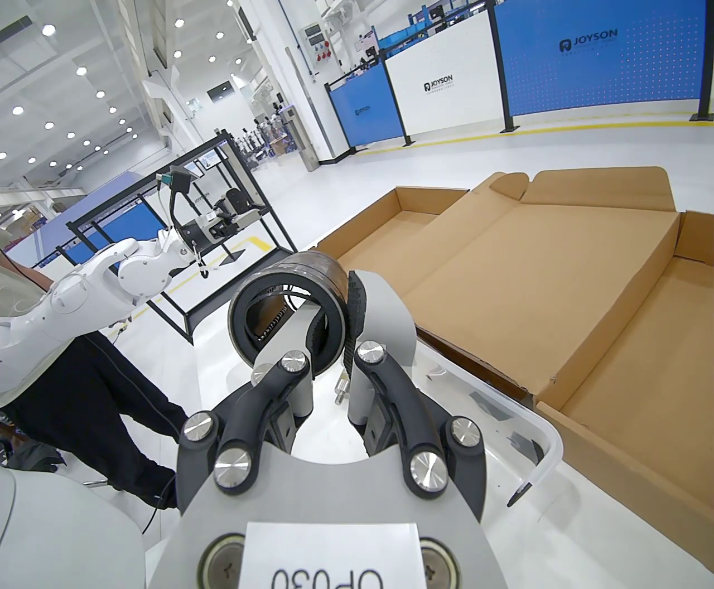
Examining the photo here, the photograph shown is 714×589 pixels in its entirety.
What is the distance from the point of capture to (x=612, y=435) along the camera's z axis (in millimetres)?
230

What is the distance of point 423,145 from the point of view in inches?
126.52

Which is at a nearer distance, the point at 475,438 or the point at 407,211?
the point at 475,438

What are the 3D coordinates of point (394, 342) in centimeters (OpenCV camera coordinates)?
(1.8, 1.6, 10.2)

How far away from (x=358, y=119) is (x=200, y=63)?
3.031 metres

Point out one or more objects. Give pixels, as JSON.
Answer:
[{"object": "person", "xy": [83, 356]}, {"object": "dark metal ring bearing", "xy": [290, 303]}]

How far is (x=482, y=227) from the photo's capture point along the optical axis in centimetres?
44.4

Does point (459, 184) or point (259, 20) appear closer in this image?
point (459, 184)

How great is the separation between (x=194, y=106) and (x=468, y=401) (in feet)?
19.893

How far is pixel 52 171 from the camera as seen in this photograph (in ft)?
13.872

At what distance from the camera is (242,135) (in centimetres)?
494.7

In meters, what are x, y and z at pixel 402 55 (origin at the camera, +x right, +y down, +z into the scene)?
(0.644, -2.730, 2.786)

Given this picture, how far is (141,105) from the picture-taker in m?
4.451

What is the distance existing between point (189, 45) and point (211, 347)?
6032 millimetres

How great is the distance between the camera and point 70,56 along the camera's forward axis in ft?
10.392

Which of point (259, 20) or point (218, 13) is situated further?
point (218, 13)

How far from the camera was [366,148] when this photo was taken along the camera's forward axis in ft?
14.063

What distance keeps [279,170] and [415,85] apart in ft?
8.466
